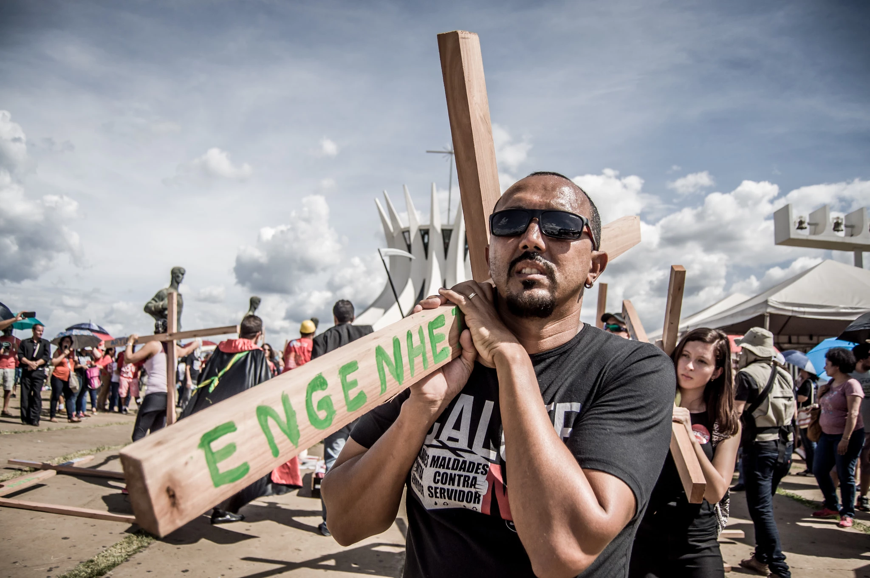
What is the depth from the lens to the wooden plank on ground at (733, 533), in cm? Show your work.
Edge pixels: (718, 533), (744, 534)
Real size parallel to the image plane ≈ 25.0 cm
Size in the image = sqrt((744 - 718)^2 + (534 - 533)^2) = 26 px
Focal length ≈ 520 px
Distance from the camera = focal length * real size / size in the image = 520 * 25.0 / 26 = 500.0 cm
